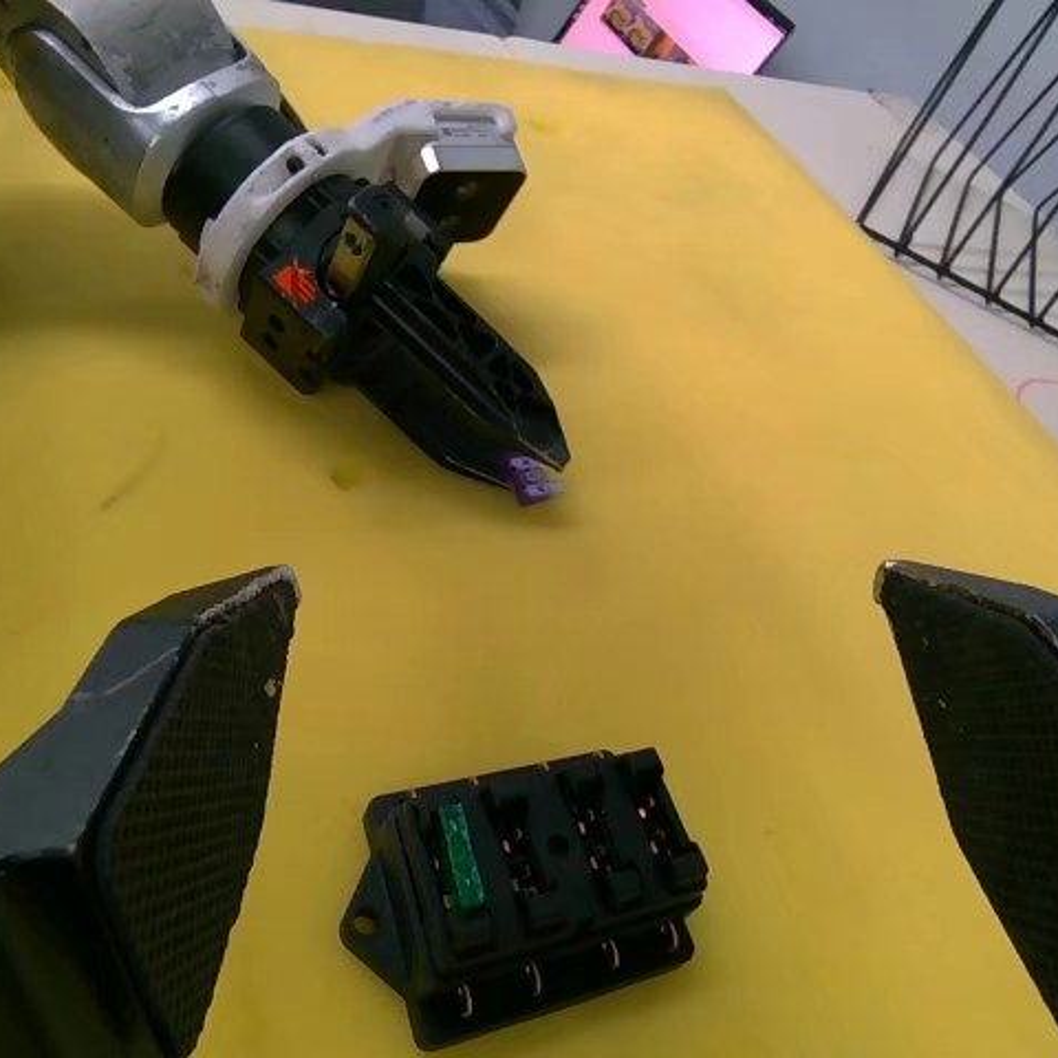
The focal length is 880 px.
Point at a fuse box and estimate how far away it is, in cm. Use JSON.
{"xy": [536, 893], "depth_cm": 16.9}
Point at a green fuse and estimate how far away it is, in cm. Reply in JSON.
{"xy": [463, 854], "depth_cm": 16.8}
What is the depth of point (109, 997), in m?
0.06
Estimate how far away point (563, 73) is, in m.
0.53
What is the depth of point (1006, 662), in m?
0.08
